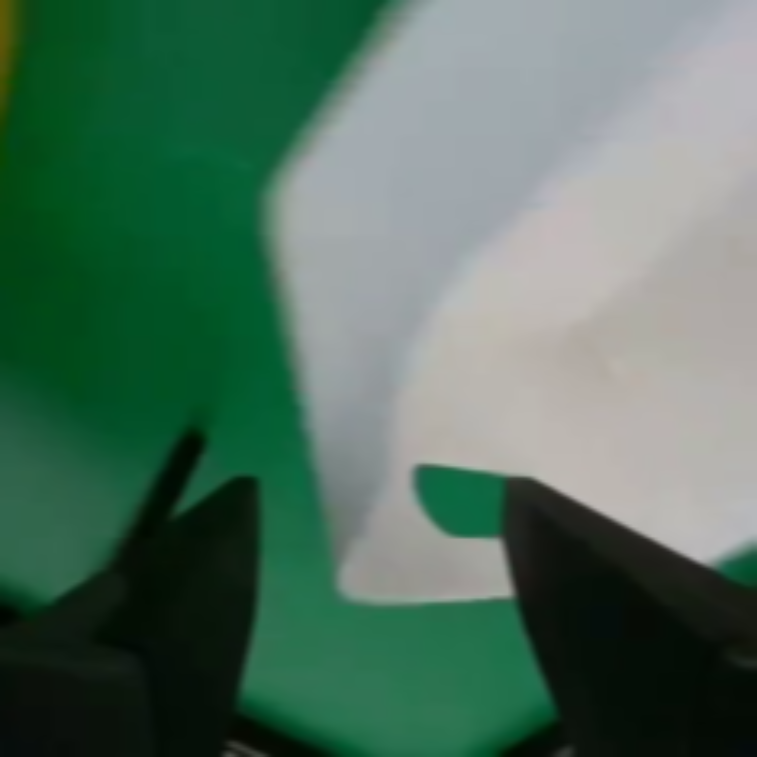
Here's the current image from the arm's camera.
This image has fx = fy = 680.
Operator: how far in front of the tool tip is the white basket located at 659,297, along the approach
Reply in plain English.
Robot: 130 mm ahead.
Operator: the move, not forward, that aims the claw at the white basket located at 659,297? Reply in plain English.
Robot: Adjust 102 mm to the right and 5 mm up.
